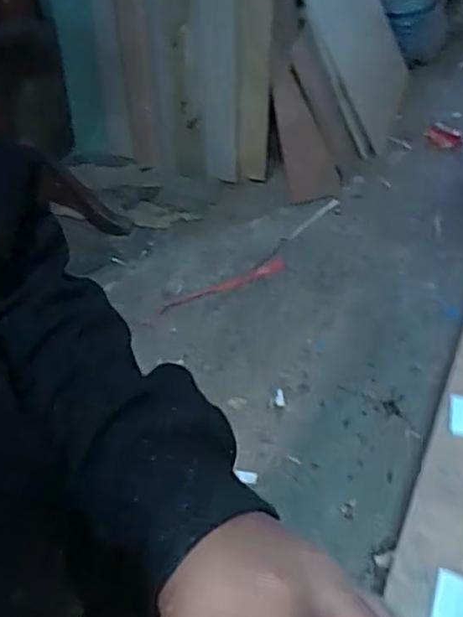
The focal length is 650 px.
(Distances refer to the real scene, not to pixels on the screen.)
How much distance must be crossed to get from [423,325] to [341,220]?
38.6cm

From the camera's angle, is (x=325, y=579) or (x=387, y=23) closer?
(x=325, y=579)

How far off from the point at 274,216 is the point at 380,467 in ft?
2.522

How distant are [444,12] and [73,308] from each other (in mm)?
2139

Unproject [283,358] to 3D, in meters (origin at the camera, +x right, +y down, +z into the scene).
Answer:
(0.130, 0.120, 1.633)

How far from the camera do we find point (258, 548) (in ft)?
1.023

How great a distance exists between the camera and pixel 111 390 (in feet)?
1.303

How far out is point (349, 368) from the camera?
160.7 centimetres

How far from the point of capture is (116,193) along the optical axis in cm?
197.8

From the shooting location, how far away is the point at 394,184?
1.876 meters

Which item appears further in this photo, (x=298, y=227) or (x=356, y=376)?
(x=298, y=227)

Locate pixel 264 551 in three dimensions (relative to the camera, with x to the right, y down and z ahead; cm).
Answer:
(1.5, 11.0, 31.1)

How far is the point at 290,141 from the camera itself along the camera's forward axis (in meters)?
1.893

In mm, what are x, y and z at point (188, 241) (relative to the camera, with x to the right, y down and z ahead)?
(-124, -196, 1867)

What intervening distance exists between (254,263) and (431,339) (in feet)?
1.613

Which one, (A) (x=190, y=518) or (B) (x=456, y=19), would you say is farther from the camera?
(B) (x=456, y=19)

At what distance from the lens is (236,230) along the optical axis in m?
1.868

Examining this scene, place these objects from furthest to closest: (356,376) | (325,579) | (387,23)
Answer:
(387,23) → (356,376) → (325,579)

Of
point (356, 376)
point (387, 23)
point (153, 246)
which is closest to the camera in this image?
point (356, 376)

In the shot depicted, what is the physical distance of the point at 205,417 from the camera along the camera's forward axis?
1.204 feet

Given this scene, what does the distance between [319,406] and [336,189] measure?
2.217 ft

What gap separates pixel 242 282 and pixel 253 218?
0.823 feet

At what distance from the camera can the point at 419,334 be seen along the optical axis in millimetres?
1630
